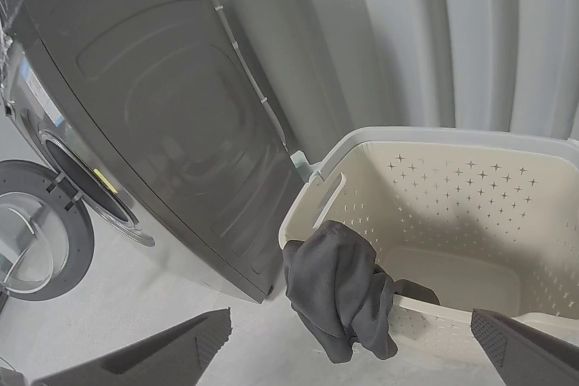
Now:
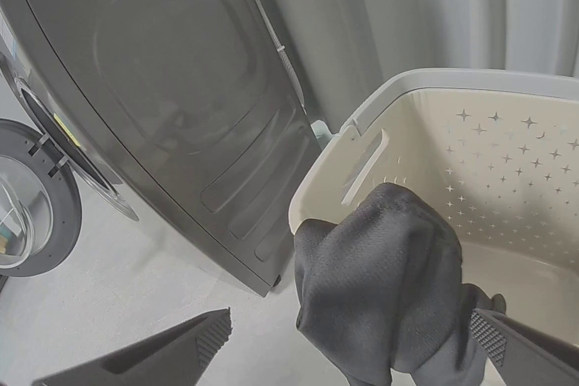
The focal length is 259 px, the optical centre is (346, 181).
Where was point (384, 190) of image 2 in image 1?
[326, 224]
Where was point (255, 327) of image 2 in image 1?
[254, 328]
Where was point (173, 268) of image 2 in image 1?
[178, 286]
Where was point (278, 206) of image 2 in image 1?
[268, 228]
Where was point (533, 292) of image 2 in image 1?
[477, 286]
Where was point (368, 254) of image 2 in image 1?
[320, 257]
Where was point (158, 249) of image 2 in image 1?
[162, 270]
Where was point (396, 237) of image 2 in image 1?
[334, 248]
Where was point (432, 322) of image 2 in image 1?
[356, 291]
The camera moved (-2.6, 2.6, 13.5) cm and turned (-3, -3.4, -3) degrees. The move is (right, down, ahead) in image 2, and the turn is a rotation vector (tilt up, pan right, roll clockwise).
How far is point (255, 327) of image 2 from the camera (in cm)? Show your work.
In image 1: (254, 328)
Lens distortion: too large to triangulate
Estimated depth ≈ 49.9 cm
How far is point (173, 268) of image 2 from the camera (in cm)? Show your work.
In image 1: (178, 286)
Lens distortion: too large to triangulate
Estimated depth ≈ 69.0 cm
